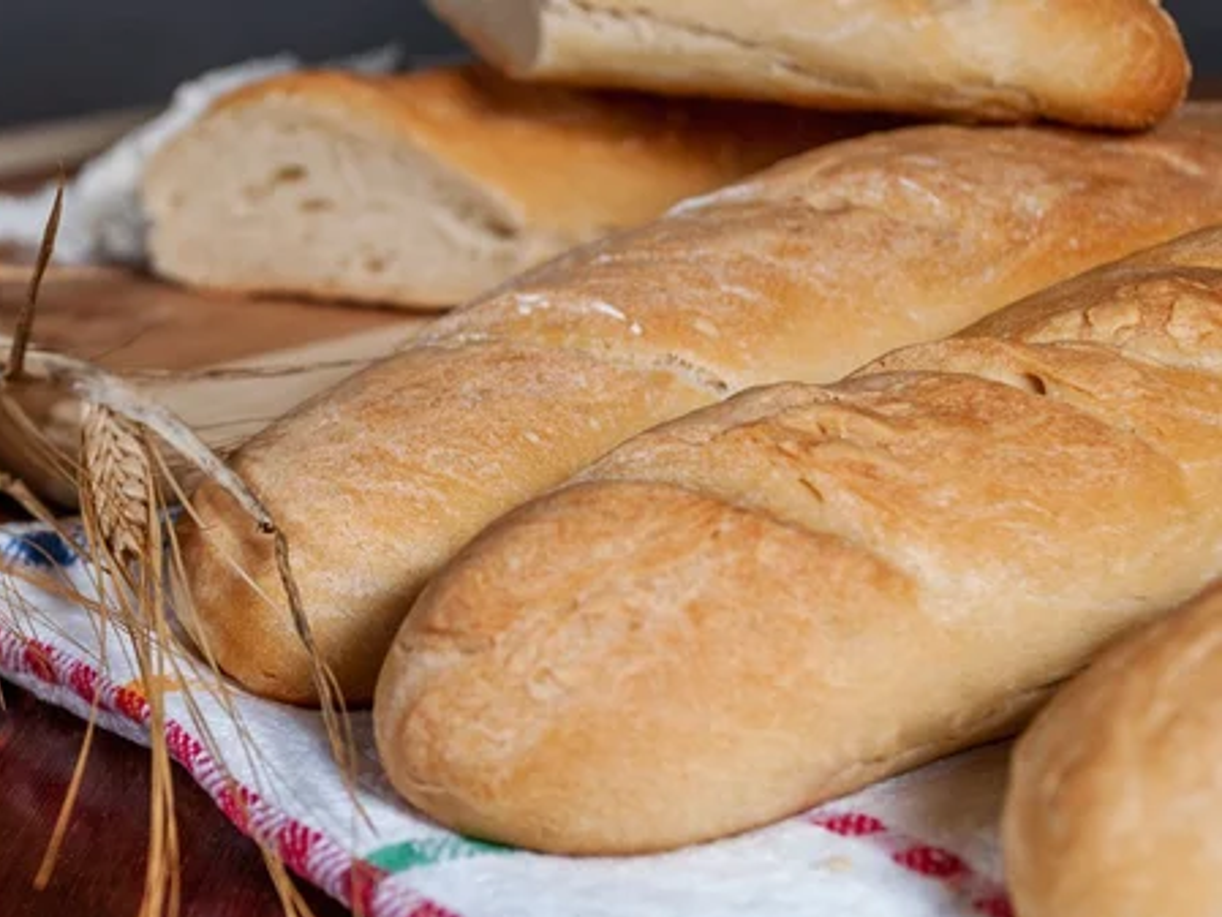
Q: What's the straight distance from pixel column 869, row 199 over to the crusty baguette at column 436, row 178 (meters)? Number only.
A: 0.148
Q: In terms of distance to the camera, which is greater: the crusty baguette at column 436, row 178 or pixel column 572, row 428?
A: crusty baguette at column 436, row 178
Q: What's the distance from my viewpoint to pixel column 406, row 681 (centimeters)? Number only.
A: 52.9
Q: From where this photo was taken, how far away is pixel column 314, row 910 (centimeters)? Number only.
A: 53.5
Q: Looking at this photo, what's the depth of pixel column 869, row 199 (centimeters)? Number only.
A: 66.2
